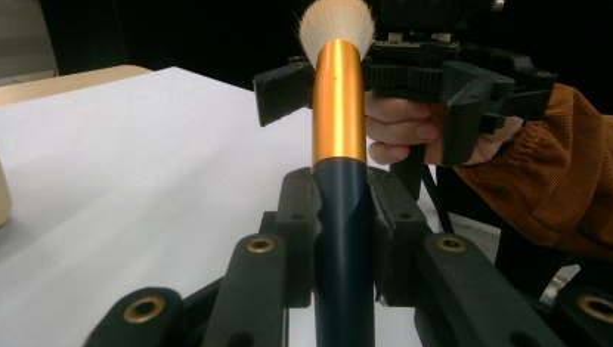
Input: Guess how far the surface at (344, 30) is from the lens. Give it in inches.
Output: Approximately 3.9 inches.
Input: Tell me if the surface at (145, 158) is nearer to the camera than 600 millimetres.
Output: Yep.
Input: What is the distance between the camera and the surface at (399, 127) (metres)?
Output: Approximately 0.210 metres.
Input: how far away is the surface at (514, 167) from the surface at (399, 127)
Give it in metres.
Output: Approximately 0.124 metres.
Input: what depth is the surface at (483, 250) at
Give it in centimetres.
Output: Approximately 147.6 centimetres.
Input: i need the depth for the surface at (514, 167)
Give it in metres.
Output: Approximately 0.261 metres.
